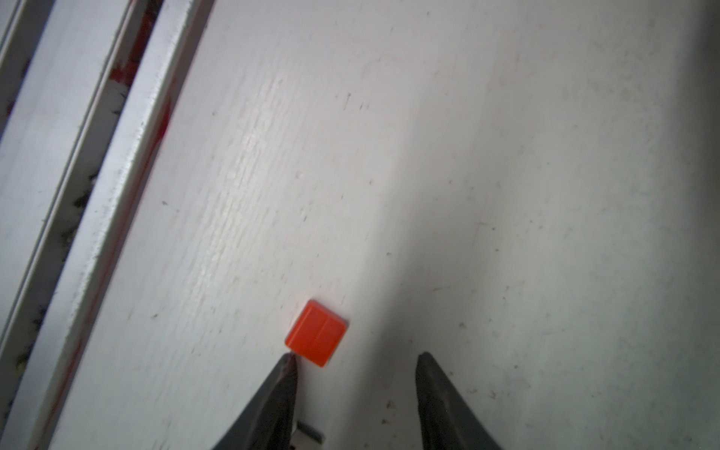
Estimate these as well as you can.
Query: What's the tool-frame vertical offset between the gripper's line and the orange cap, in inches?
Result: 0.5 inches up
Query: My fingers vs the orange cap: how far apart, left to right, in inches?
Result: 0.6 inches left
